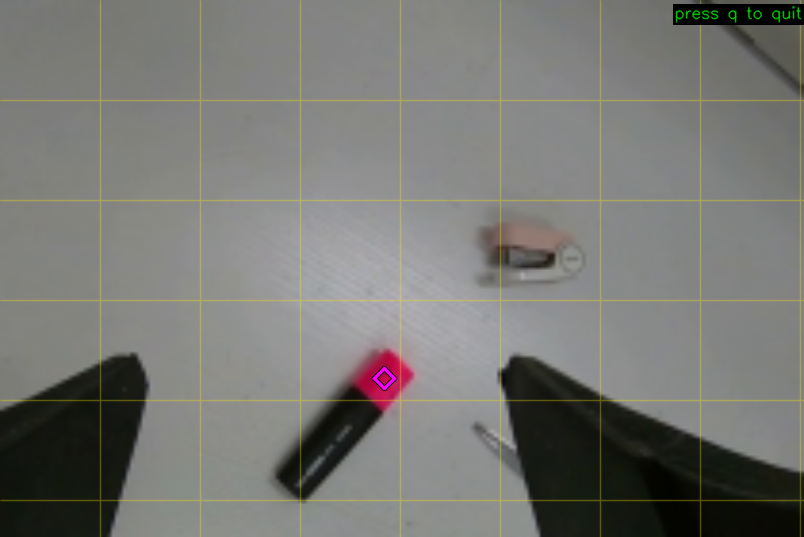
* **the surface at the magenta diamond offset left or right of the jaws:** 3 cm right
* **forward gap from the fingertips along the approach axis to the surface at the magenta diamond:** 12 cm
